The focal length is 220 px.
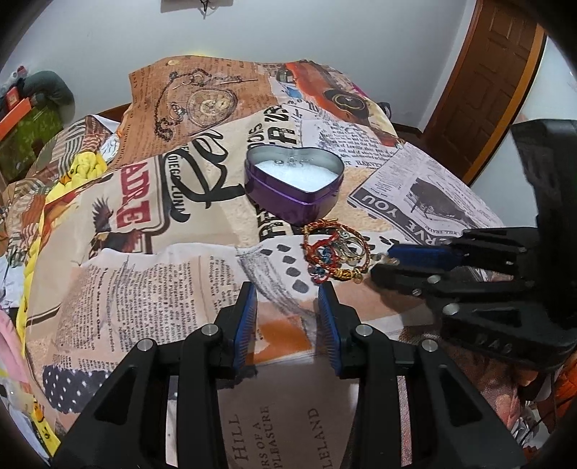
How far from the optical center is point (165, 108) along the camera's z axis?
1.338ft

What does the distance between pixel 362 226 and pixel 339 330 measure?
143 millimetres

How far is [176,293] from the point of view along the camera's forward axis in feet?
0.44

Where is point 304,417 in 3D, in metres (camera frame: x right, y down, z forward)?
(0.009, 0.102, 0.090)

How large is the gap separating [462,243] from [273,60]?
1482 mm

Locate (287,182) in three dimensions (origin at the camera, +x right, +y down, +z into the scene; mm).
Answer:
(-1, -47, 203)

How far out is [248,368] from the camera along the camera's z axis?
0.364ft

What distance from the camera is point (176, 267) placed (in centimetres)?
14.8

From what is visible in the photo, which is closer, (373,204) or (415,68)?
(373,204)

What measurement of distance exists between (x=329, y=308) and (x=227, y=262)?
0.299 feet

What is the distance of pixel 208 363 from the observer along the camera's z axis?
62mm

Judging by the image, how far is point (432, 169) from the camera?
311 millimetres

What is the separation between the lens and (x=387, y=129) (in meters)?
0.61

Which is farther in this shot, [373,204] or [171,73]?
[171,73]

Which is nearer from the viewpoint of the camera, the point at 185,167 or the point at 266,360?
the point at 266,360

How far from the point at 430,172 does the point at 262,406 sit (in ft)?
1.23

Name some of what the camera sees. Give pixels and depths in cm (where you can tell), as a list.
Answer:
- printed newspaper-pattern cloth (152, 260): 15.3 cm
- purple heart-shaped tin (294, 186)
- wooden door (483, 82)

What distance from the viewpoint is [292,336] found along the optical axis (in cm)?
11.8
